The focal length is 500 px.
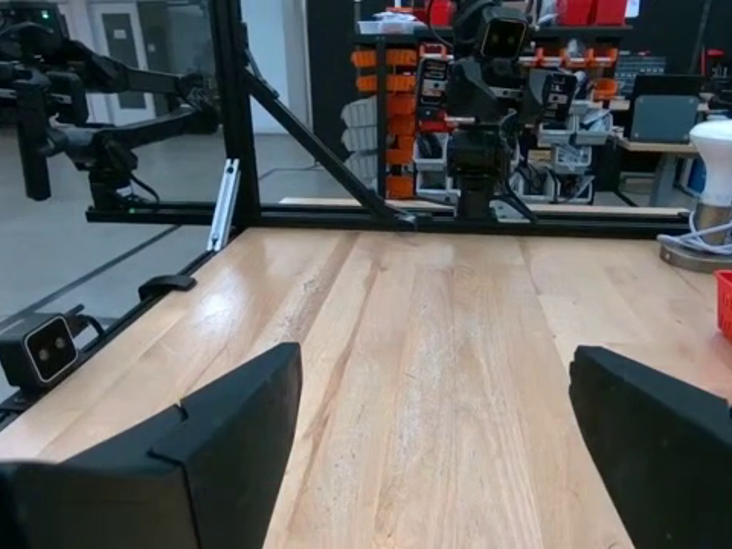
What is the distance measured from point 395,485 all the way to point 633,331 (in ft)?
0.783

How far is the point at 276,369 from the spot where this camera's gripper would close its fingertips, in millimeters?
36

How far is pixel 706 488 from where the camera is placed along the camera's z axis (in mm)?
64

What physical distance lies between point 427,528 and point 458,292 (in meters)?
0.234

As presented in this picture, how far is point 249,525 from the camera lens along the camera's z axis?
7.8cm

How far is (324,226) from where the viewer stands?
23.20 inches

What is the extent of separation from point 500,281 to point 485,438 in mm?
198

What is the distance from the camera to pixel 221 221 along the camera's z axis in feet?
1.817

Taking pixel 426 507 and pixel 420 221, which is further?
pixel 420 221

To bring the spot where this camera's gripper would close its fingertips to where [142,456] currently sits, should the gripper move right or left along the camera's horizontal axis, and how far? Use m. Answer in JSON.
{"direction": "left", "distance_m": 0.041}

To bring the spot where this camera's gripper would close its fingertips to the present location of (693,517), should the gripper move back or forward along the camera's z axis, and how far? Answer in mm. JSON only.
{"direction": "back", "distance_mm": 42}

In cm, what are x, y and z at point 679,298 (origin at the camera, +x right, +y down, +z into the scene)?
(27.7, 2.1, 42.3)

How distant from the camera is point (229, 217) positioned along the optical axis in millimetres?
564

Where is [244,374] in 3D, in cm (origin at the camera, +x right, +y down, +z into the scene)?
(-2.1, 1.8, 8.7)

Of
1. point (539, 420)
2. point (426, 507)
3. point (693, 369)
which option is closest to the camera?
point (426, 507)

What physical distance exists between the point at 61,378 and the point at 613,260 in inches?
19.48

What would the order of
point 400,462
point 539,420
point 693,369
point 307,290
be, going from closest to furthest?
point 400,462 < point 539,420 < point 693,369 < point 307,290

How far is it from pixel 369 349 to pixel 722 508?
306mm

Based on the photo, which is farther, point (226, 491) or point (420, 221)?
point (420, 221)

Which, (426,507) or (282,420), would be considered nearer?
(282,420)

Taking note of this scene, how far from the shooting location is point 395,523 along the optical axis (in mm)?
238

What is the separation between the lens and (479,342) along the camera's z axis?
0.370 m

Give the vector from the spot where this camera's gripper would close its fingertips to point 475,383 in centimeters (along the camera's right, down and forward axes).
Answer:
(5.9, 5.3, 21.9)

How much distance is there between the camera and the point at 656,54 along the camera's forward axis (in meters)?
2.048

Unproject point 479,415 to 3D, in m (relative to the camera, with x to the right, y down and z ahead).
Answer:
(0.070, 0.087, 0.302)

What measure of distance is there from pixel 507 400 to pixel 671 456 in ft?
0.830

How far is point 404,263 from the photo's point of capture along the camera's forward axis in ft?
1.610
